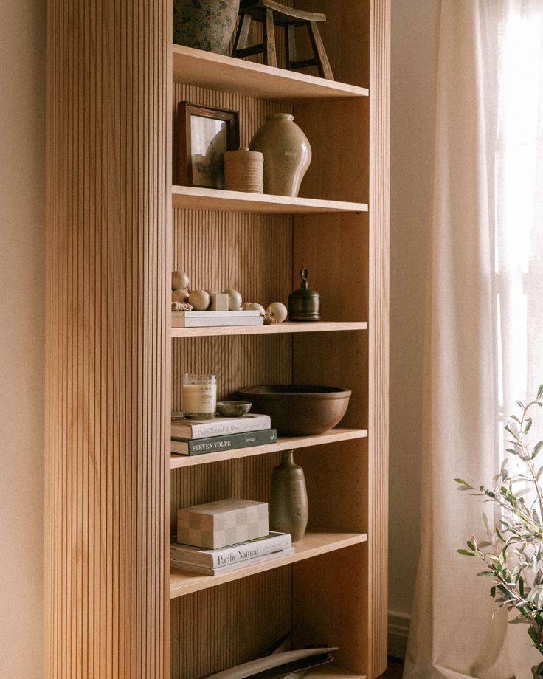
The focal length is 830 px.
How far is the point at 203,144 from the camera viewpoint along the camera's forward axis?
7.34 ft

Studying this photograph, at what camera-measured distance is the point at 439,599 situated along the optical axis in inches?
103

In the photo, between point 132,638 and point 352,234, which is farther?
point 352,234

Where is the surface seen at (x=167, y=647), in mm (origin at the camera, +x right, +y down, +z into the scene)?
(-241, 710, 1923)

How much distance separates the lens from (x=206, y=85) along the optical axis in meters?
2.32

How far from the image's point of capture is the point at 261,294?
102 inches

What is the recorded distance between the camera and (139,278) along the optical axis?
6.10 feet

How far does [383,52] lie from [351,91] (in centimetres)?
19

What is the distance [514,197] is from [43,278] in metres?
1.39

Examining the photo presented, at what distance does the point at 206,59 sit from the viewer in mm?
2025

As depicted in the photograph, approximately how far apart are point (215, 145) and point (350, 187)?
46 centimetres

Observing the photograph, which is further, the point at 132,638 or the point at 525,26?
the point at 525,26

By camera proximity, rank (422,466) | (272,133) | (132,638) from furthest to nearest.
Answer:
(422,466) > (272,133) > (132,638)

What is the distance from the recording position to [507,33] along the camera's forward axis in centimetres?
249

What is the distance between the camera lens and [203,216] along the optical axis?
2395 millimetres

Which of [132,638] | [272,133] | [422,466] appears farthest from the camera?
[422,466]

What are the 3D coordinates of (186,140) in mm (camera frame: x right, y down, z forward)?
(-223, -521, 2184)

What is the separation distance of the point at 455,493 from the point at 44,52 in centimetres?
173

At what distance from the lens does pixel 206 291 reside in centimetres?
224

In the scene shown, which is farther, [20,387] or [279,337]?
[279,337]

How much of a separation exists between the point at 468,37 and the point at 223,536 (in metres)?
1.65

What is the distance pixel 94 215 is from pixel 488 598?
1.65m

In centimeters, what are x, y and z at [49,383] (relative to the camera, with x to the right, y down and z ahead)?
(-54, 11, 202)
